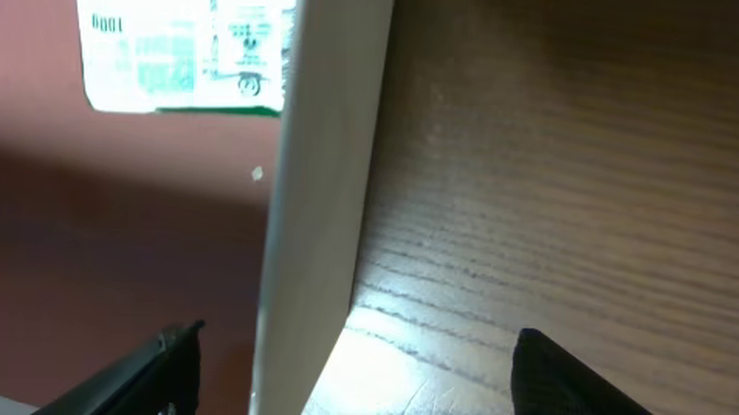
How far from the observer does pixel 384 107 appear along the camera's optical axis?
0.170 meters

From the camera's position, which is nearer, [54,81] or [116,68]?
[116,68]

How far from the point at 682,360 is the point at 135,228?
204mm

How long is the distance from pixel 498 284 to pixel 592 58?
8.0 centimetres

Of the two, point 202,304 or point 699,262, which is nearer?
point 699,262

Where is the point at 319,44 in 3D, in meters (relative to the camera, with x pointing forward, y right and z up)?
(0.097, -0.010, 0.032)

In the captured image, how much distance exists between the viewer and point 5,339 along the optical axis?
157 millimetres

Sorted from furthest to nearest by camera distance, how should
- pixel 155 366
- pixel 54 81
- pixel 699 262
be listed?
pixel 54 81
pixel 699 262
pixel 155 366

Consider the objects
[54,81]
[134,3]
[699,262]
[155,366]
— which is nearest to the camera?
[155,366]

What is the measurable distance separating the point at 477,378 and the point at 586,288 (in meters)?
0.051

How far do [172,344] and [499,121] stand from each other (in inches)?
4.80

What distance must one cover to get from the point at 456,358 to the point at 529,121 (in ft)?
0.292

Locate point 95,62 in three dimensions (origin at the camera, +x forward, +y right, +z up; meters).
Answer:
(0.151, -0.086, 0.045)

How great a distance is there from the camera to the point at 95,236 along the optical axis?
0.204 m

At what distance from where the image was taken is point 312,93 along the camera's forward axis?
0.097 meters

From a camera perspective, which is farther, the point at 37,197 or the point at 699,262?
the point at 37,197

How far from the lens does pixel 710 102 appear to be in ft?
0.497

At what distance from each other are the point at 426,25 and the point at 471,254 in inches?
3.10

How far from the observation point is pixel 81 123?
19.2 cm

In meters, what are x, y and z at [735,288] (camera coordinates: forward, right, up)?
(0.164, 0.116, -0.026)

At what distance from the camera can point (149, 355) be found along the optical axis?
0.076 meters

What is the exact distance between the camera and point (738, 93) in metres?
0.150

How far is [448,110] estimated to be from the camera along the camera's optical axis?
0.166 metres
